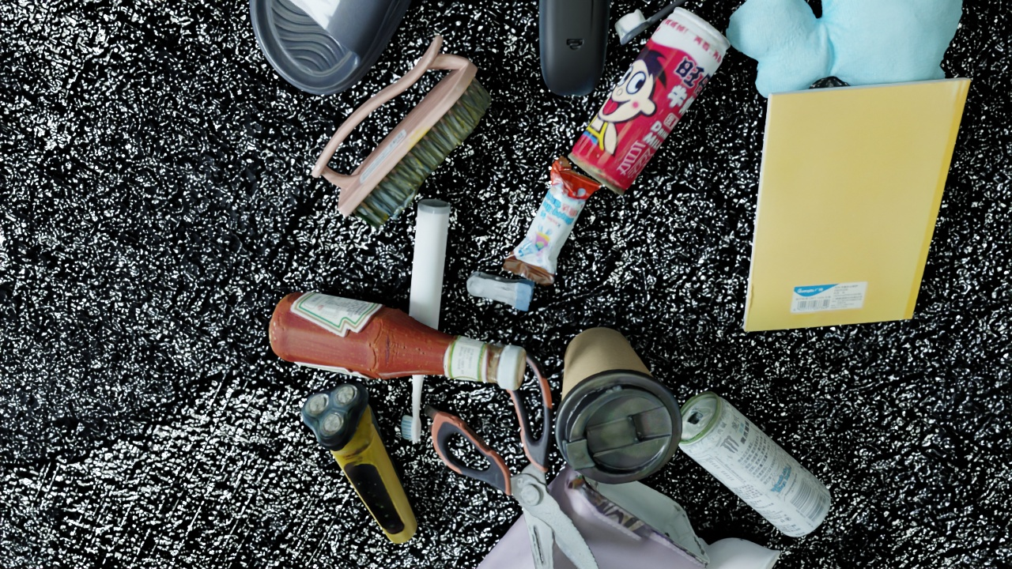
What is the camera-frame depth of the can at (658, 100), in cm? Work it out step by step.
Opposite edges: (706, 21), (593, 178)
Real span parallel to the image plane ≈ 14.5 cm
Apparent span = √((706 - 593)² + (178 - 21)²) = 193 px
Focal length ≈ 730 px
Distance from the camera = focal length × real span / apparent span = 730 × 14.5 / 193 = 54.8 cm
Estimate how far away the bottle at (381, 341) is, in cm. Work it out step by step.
Opposite edges: (270, 321), (525, 368)
Real span parallel to the image plane ≈ 20.9 cm
Apparent span = √((525 - 270)² + (368 - 321)²) = 259 px
Distance from the camera = focal length × real span / apparent span = 730 × 20.9 / 259 = 58.9 cm
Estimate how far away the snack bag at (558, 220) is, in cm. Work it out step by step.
Opposite edges: (577, 172), (525, 277)
Real span parallel to the image plane ≈ 9.5 cm
Apparent span = √((577 - 525)² + (277 - 172)²) = 117 px
Distance from the camera = focal length × real span / apparent span = 730 × 9.5 / 117 = 59.3 cm
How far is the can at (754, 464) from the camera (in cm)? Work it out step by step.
Opposite edges: (682, 407), (822, 522)
Real span parallel to the image plane ≈ 16.1 cm
Apparent span = √((822 - 682)² + (522 - 407)²) = 181 px
Distance from the camera = focal length × real span / apparent span = 730 × 16.1 / 181 = 64.9 cm
